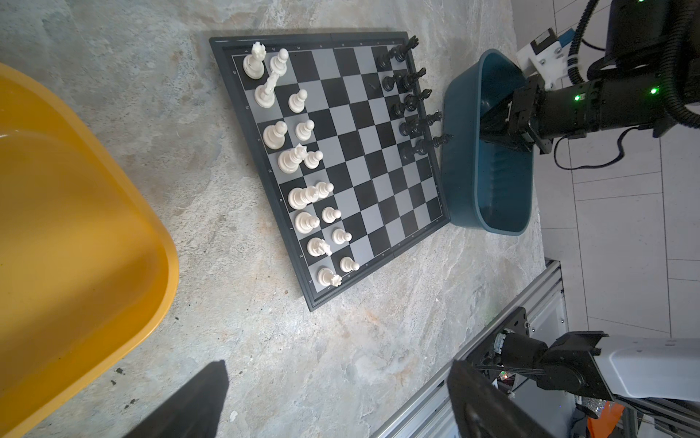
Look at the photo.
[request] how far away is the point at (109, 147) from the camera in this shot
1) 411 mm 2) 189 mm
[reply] 2
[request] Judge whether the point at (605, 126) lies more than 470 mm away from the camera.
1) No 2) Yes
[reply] 1
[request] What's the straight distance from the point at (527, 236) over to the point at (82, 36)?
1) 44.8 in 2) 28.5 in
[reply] 2
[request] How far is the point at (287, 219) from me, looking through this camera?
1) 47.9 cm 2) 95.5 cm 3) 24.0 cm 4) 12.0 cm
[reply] 3
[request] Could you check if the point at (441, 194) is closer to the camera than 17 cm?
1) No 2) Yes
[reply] 1
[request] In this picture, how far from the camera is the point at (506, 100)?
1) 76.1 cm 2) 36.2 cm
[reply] 2
